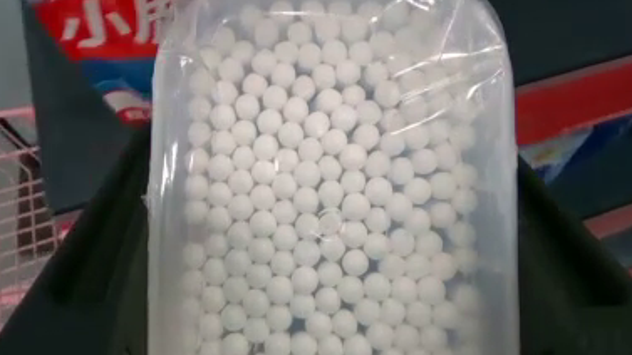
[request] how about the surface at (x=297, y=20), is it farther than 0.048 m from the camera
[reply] yep
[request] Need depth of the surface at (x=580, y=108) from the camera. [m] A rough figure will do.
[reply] 0.40 m
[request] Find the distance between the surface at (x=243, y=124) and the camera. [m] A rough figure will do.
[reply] 0.11 m
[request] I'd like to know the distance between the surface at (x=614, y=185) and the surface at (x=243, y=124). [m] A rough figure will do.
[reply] 0.77 m
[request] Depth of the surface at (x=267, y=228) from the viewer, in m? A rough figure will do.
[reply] 0.11 m
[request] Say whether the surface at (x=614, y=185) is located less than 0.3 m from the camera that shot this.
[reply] nope
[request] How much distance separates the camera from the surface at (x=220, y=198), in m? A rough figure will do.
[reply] 0.11 m
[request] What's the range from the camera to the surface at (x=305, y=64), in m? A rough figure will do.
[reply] 0.12 m
